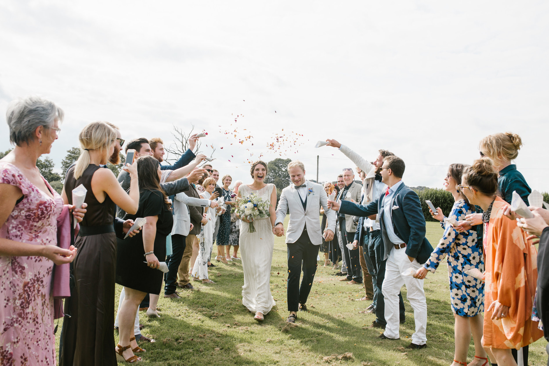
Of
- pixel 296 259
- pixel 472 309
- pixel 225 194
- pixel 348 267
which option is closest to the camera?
pixel 472 309

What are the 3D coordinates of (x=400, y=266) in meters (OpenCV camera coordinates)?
(1.82, 1.21, 4.89)

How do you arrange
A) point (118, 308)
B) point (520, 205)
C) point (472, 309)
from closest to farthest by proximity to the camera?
point (520, 205)
point (472, 309)
point (118, 308)

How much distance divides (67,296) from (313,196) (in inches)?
172

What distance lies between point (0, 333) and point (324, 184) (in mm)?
9552

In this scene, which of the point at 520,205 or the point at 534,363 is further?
the point at 534,363

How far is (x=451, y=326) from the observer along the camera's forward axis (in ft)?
18.5

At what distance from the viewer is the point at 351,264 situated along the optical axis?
8.98m

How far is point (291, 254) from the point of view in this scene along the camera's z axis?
6090 mm

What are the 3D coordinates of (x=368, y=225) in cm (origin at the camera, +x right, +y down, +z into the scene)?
(176, 79, 630)

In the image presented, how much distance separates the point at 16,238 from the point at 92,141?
102cm

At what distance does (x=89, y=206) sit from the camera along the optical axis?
2.94 metres

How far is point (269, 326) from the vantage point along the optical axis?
18.1 ft

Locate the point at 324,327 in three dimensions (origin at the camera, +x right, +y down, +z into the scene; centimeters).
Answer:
(81, 236, 550)

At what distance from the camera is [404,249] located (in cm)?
485

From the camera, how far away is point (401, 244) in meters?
4.89

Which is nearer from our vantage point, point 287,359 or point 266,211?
point 287,359

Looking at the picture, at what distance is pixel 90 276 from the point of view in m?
2.92

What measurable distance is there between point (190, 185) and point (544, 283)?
631 cm

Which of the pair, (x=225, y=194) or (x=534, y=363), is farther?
(x=225, y=194)

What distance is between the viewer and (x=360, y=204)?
666 cm

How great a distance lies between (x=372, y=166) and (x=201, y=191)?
5446mm

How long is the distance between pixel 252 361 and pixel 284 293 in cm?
335
